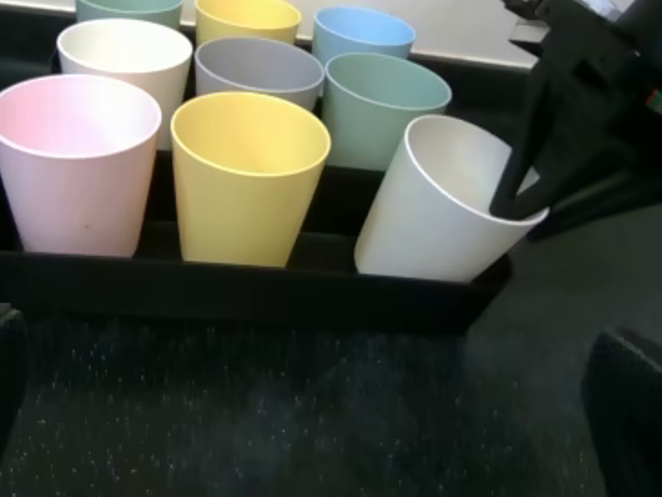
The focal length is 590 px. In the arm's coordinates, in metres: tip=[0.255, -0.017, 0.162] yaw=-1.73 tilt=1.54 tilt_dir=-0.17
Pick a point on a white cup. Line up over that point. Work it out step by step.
White cup: at (430, 236)
Going straight down, the gripper lands: below the image
Offset right in the image: about 0.070 m
Offset up in the image: about 0.151 m
Image right, in the arm's axes = (cos(yaw), sin(yaw)) = (cos(-1.73), sin(-1.73)) = (-0.159, -0.987)
Image up, in the arm's axes = (-sin(yaw), cos(yaw)) = (0.987, -0.159)
Move = offset right * image right + offset up * image up = 0.070 * (-0.159, -0.987) + 0.151 * (0.987, -0.159) = (0.138, -0.093) m
Goal = tip + move = (0.255, -0.017) + (0.138, -0.093) = (0.393, -0.110) m
Length of the move = sqrt(0.138^2 + (-0.093)^2) = 0.166 m
Lined up to begin with (within 0.02 m)? 0.166 >= 0.02, so no
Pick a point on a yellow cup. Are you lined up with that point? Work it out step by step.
Yellow cup: at (249, 142)
Going straight down, the gripper lands: below the image
Offset right in the image: about -0.018 m
Offset up in the image: about 0.204 m
Image right, in the arm's axes = (cos(yaw), sin(yaw)) = (cos(-1.73), sin(-1.73)) = (-0.159, -0.987)
Image up, in the arm's axes = (-sin(yaw), cos(yaw)) = (0.987, -0.159)
Move = offset right * image right + offset up * image up = -0.018 * (-0.159, -0.987) + 0.204 * (0.987, -0.159) = (0.204, -0.015) m
Goal = tip + move = (0.255, -0.017) + (0.204, -0.015) = (0.459, -0.032) m
Length of the move = sqrt(0.204^2 + (-0.015)^2) = 0.205 m
Lined up (within 0.02 m)? 0.205 >= 0.02, so no
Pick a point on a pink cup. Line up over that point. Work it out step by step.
Pink cup: at (73, 124)
Going straight down, the gripper lands: below the image
Offset right in the image: about -0.105 m
Offset up in the image: about 0.193 m
Image right, in the arm's axes = (cos(yaw), sin(yaw)) = (cos(-1.73), sin(-1.73)) = (-0.159, -0.987)
Image up, in the arm's axes = (-sin(yaw), cos(yaw)) = (0.987, -0.159)
Move = offset right * image right + offset up * image up = -0.105 * (-0.159, -0.987) + 0.193 * (0.987, -0.159) = (0.207, 0.073) m
Goal = tip + move = (0.255, -0.017) + (0.207, 0.073) = (0.462, 0.056) m
Length of the move = sqrt(0.207^2 + 0.073^2) = 0.219 m
Lined up to begin with (within 0.02 m)? 0.219 >= 0.02, so no
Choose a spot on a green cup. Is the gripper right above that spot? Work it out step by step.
Green cup: at (399, 80)
Going straight down, the gripper lands: below the image
Offset right in the image: about 0.068 m
Offset up in the image: about 0.294 m
Image right, in the arm's axes = (cos(yaw), sin(yaw)) = (cos(-1.73), sin(-1.73)) = (-0.159, -0.987)
Image up, in the arm's axes = (-sin(yaw), cos(yaw)) = (0.987, -0.159)
Move = offset right * image right + offset up * image up = 0.068 * (-0.159, -0.987) + 0.294 * (0.987, -0.159) = (0.279, -0.114) m
Goal = tip + move = (0.255, -0.017) + (0.279, -0.114) = (0.534, -0.131) m
Length of the move = sqrt(0.279^2 + (-0.114)^2) = 0.301 m
Lined up (within 0.02 m)? 0.301 >= 0.02, so no
